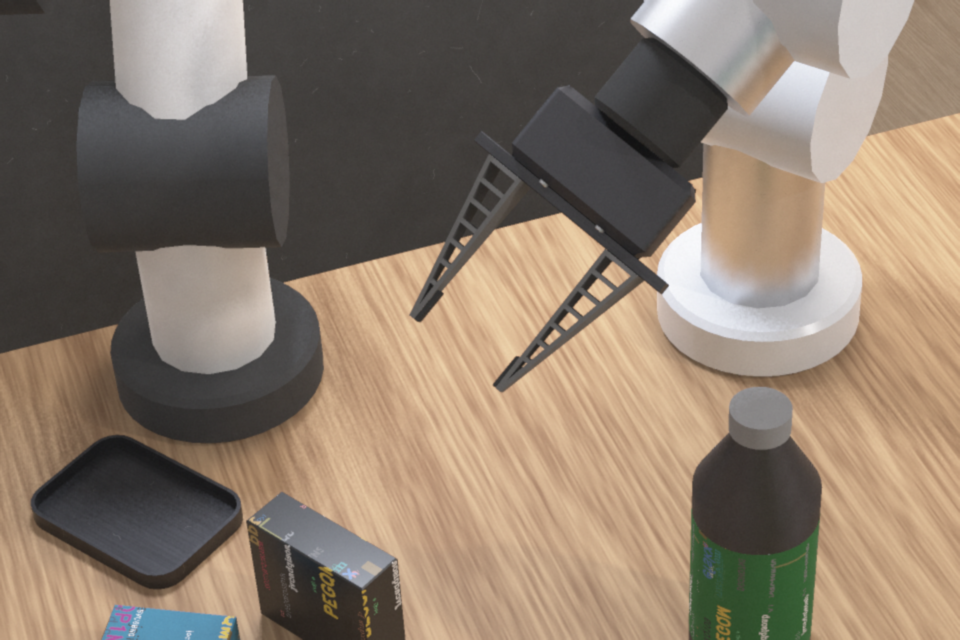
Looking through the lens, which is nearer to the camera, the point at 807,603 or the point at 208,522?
the point at 807,603

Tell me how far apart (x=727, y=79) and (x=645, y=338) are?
36.9 centimetres

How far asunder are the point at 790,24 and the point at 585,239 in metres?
0.45

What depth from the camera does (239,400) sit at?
1263 millimetres

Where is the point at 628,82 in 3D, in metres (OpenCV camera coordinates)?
(0.068, -0.109, 1.004)

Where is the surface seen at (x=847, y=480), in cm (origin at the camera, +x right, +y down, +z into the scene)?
(20.7, 9.0, 123.7)

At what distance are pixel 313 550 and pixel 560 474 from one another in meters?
0.19

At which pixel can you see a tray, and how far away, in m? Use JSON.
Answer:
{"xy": [137, 511], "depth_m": 1.239}

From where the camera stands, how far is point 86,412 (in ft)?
4.30

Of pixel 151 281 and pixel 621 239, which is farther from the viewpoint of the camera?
pixel 151 281

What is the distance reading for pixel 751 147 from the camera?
1216 millimetres

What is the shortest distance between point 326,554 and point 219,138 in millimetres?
235

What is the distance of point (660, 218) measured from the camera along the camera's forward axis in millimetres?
1005

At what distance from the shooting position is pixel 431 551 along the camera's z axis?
47.60 inches

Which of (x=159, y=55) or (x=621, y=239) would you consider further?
(x=159, y=55)

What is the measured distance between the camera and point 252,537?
3.734 feet

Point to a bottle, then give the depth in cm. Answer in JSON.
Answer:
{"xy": [754, 528], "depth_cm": 104.9}

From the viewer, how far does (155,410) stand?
4.174 feet

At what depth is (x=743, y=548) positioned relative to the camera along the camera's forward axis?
105.8cm
